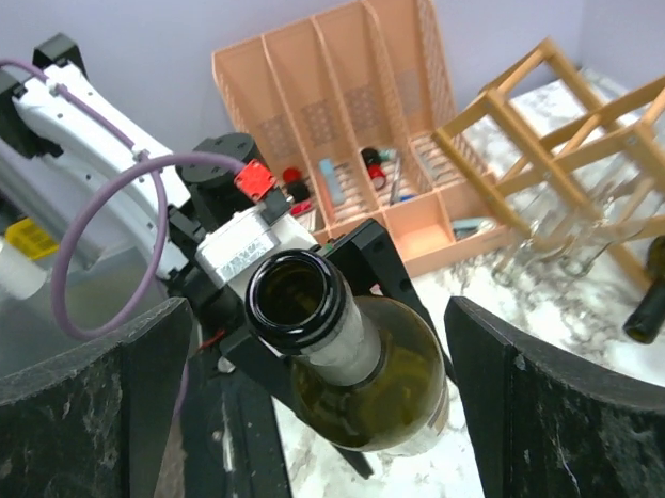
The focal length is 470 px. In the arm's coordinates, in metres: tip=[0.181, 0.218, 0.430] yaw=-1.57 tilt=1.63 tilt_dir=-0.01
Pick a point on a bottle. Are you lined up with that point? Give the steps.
Bottle: pixel (358, 340)
Going straight down, the gripper lands at: (320, 305)
Gap right in the image: about 0.008 m
Gap up in the image: about -0.001 m
Image right, in the arm's axes = (cos(yaw), sin(yaw)) = (cos(-1.57), sin(-1.57)) = (0.001, -1.000)
Image up, in the arm's axes = (-sin(yaw), cos(yaw)) = (1.000, 0.001)
Move = gap right * image right + gap up * image up = 0.008 * (0.001, -1.000) + (-0.001) * (1.000, 0.001) = (-0.001, -0.008) m
Target = tip + move = (0.181, 0.218) + (-0.001, -0.008) = (0.180, 0.210) m
Length of the move = sqrt((-0.001)^2 + (-0.008)^2) = 0.008 m
Lined up (within 0.02 m)? 0.008 < 0.02, so yes
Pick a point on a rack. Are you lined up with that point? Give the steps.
Rack: pixel (545, 166)
Going straight down, the gripper lands at: (320, 305)
Gap right in the image: about 0.189 m
Gap up in the image: about 0.330 m
Image right, in the arm's axes = (cos(yaw), sin(yaw)) = (cos(-1.57), sin(-1.57)) = (0.001, -1.000)
Image up, in the arm's axes = (-sin(yaw), cos(yaw)) = (1.000, 0.001)
Move = gap right * image right + gap up * image up = 0.189 * (0.001, -1.000) + 0.330 * (1.000, 0.001) = (0.330, -0.189) m
Target = tip + move = (0.181, 0.218) + (0.330, -0.189) = (0.511, 0.029) m
Length of the move = sqrt(0.330^2 + (-0.189)^2) = 0.380 m
Lined up (within 0.02 m)? 0.380 >= 0.02, so no
